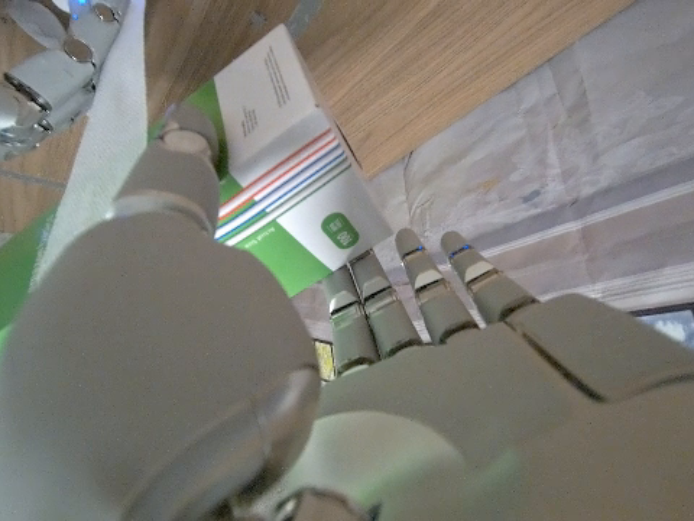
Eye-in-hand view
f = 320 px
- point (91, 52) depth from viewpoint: 223 mm
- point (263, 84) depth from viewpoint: 116 mm
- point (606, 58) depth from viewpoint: 350 mm
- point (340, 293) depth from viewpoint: 145 mm
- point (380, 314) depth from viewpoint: 129 mm
